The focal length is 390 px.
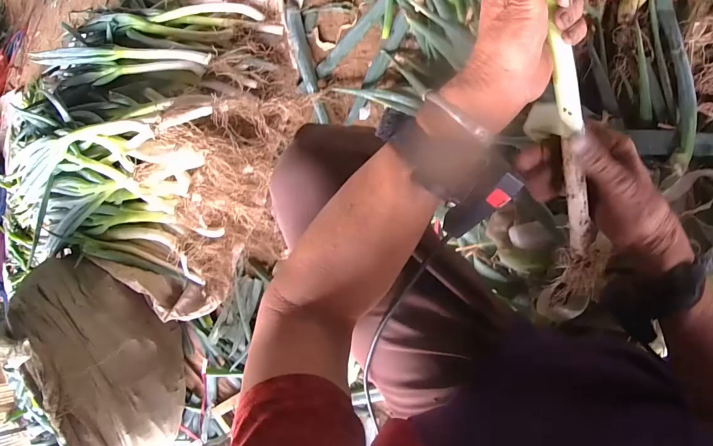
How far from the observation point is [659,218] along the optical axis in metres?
0.237

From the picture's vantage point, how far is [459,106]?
23.2cm

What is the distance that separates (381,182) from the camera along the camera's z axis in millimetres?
262

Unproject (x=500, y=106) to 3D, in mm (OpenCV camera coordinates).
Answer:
(92, -77, 231)

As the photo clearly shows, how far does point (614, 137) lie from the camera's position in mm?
261

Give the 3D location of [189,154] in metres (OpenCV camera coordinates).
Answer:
(-0.337, -0.122, 0.706)

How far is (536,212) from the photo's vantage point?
52.1cm

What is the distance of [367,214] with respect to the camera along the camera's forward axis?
266mm

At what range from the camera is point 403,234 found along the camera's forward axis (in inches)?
10.75

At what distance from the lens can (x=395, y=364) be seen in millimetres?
357

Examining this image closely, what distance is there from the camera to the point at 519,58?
0.214 m
